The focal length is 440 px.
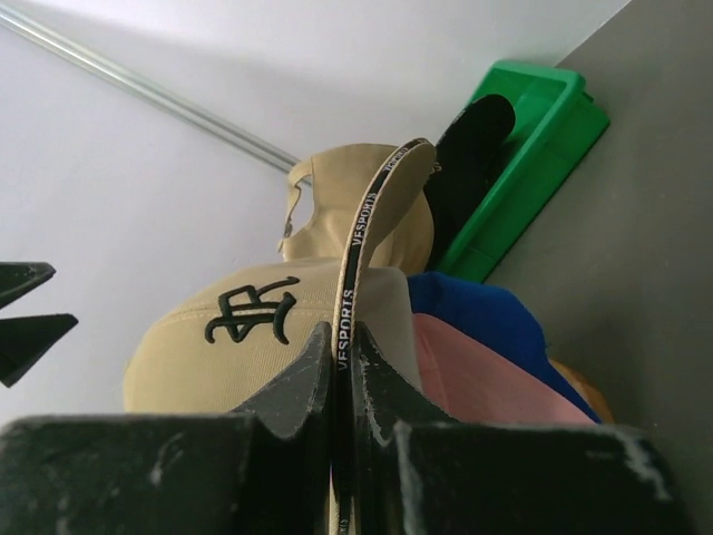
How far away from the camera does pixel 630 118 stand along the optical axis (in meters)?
0.389

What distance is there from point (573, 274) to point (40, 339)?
1.596ft

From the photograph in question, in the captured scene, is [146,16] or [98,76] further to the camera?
[98,76]

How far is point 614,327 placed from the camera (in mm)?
309

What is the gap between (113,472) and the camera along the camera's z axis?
0.102ft

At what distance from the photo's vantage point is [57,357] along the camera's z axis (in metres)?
0.676

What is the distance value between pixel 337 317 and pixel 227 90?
79.3cm

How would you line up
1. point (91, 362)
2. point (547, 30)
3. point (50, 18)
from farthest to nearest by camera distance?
point (50, 18)
point (91, 362)
point (547, 30)

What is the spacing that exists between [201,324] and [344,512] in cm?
13.6

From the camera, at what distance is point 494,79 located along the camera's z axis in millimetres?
591

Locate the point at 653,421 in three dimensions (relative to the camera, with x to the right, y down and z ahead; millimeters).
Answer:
(176, 89, 255)

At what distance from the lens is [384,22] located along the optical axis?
1.928 ft

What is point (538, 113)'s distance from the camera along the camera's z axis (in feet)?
1.781

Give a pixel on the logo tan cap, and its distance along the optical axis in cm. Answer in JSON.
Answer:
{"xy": [256, 323], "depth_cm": 20.0}

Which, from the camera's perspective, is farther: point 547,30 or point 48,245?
point 48,245

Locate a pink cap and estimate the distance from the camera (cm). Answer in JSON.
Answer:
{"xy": [479, 386], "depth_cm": 19.4}

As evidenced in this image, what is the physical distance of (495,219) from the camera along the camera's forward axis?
444 millimetres

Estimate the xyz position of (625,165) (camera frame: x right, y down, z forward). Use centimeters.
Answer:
(23.0, -9.0, 36.9)

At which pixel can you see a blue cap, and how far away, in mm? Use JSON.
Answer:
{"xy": [501, 323], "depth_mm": 227}

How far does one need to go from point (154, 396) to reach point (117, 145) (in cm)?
73.5
